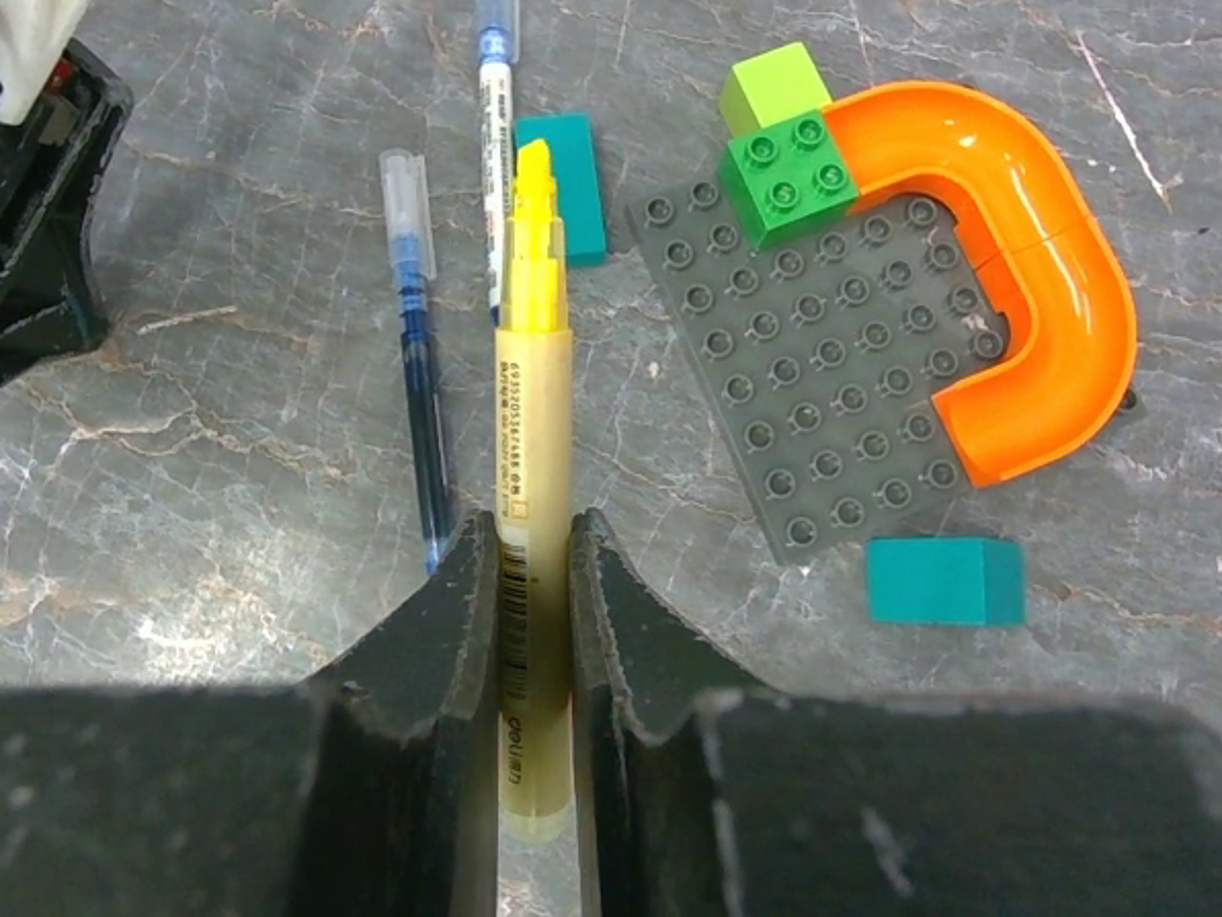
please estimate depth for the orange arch 276 millimeters
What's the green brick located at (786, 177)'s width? 35 millimeters
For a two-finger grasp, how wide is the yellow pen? 10 millimeters
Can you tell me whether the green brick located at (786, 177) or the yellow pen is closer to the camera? The yellow pen
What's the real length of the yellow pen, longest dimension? 101 millimeters
